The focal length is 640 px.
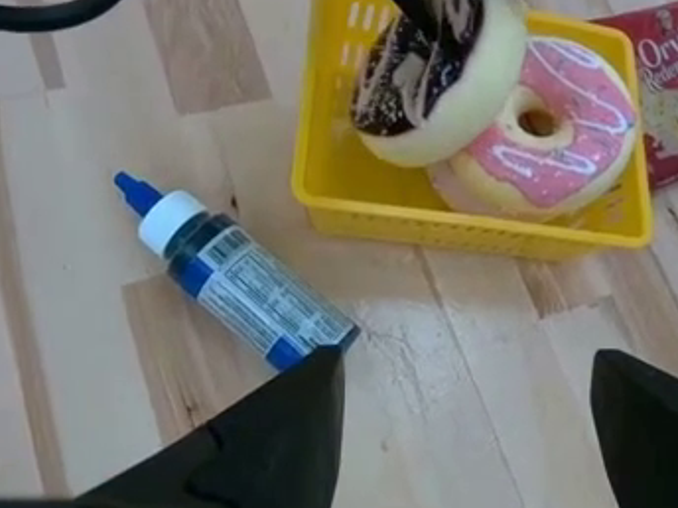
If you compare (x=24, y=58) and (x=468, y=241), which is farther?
(x=24, y=58)

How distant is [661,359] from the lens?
0.305 metres

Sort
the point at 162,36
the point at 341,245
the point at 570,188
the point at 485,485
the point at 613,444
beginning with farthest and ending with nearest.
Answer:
1. the point at 162,36
2. the point at 341,245
3. the point at 485,485
4. the point at 570,188
5. the point at 613,444

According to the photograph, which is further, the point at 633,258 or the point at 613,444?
the point at 633,258

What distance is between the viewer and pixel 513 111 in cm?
26.8

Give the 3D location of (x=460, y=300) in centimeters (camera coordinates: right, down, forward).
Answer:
(5.9, 2.2, 30.1)

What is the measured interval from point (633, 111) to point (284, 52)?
6.89 inches

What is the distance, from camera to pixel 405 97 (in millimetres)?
246

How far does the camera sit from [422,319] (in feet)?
0.971

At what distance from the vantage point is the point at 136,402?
0.880ft

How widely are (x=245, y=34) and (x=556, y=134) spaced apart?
0.169 meters

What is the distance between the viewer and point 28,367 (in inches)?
10.54

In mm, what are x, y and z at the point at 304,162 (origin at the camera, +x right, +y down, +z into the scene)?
(-12, -35, 249)

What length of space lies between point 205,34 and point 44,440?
202mm

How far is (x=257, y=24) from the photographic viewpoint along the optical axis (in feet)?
1.110

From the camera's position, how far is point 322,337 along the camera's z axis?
25.0cm

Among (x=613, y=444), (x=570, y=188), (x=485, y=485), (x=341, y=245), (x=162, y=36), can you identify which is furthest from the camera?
(x=162, y=36)

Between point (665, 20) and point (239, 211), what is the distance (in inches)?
10.76

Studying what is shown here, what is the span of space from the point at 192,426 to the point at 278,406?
20.0 cm

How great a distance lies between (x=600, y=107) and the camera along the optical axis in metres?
0.258

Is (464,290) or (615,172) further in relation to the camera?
(464,290)

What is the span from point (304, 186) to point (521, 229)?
8.8 cm

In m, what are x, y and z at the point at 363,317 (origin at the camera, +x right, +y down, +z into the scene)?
(0.012, 0.029, 0.292)
